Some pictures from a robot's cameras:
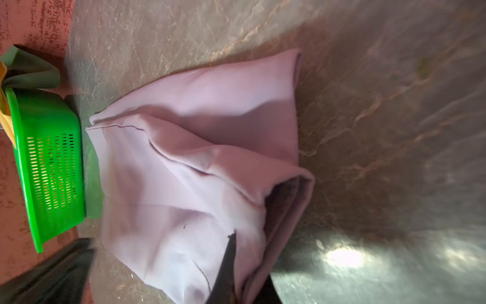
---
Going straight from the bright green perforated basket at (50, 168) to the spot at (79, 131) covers 9.2 centimeters.
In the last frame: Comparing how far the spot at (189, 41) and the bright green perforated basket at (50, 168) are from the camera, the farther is the bright green perforated basket at (50, 168).
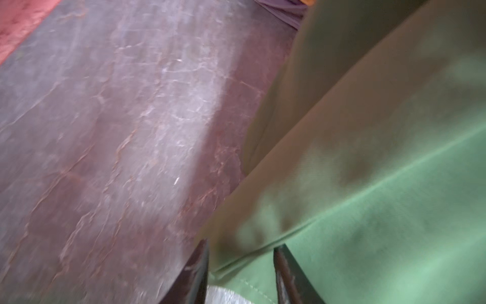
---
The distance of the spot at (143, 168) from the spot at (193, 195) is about 5.1 centimeters.
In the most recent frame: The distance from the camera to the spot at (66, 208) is 14.3 centimeters.
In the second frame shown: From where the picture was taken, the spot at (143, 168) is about 15.1 centimeters away.
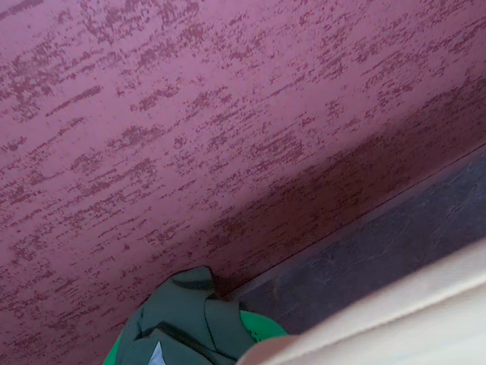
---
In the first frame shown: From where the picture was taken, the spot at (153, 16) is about 18.0 centimeters away.
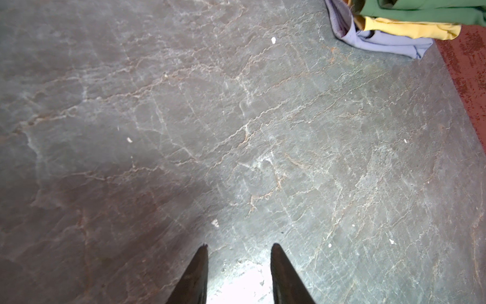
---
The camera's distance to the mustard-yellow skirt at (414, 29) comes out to 26.6 centimeters.
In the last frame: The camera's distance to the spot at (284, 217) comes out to 16.1 centimeters.
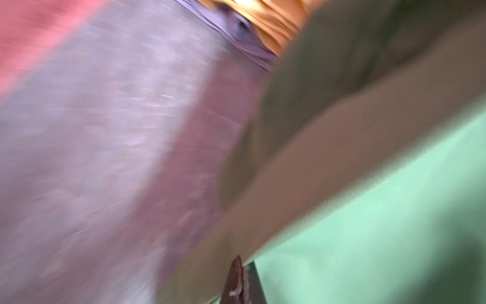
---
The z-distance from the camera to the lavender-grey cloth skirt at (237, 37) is 25.6 centimeters.
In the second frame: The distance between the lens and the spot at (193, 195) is 14.6 centimeters.
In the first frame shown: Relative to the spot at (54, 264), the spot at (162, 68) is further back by 5.0 centimeters.
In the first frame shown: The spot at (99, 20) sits 26.7 centimeters from the camera.
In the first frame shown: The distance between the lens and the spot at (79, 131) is 40.3 centimeters.
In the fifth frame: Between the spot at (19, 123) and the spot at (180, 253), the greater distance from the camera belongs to the spot at (19, 123).
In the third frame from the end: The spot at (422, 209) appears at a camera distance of 57.3 centimeters.
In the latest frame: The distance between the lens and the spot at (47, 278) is 17.2 centimeters.
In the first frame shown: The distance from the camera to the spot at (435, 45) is 6.9 centimeters.
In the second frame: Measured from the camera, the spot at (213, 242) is 10.4 centimeters away.
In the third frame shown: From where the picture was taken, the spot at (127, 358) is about 44.3 centimeters away.
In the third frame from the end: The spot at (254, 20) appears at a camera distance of 38.2 centimeters.
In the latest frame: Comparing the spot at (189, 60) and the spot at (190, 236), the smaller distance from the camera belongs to the spot at (190, 236).
